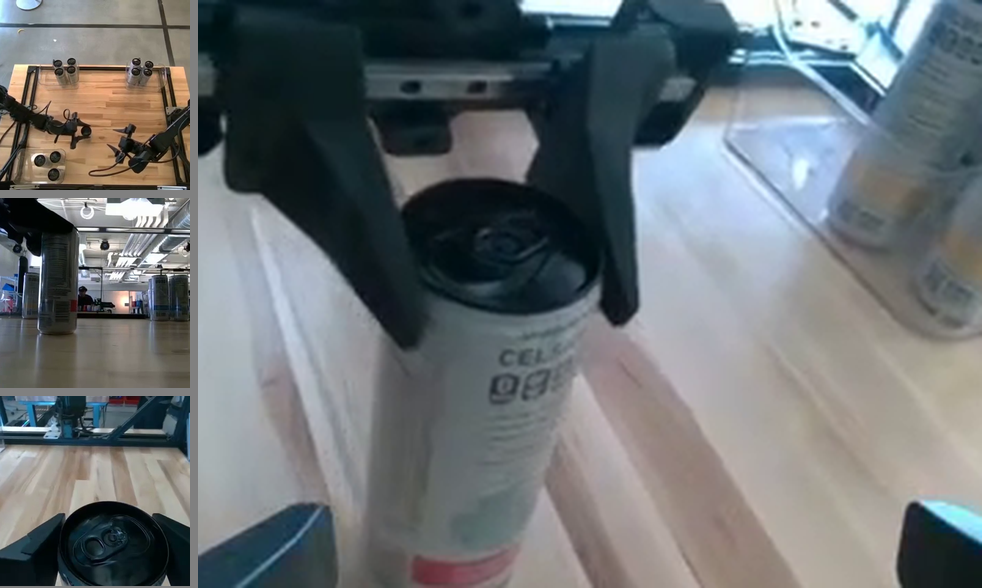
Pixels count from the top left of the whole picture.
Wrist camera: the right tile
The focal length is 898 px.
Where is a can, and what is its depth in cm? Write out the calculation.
Pixel: (474, 414)
Endpoints: (379, 389), (563, 418)
Size in the image = sqrt((563 - 379)**2 + (418 - 389)**2) = 186 px
Actual size ~ 5.2 cm
Distance = focal length * actual size / size in the image = 898 * 5.2 / 186 = 25.1 cm
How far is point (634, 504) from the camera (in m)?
0.382
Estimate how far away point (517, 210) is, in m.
0.241
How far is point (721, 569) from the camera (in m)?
0.367
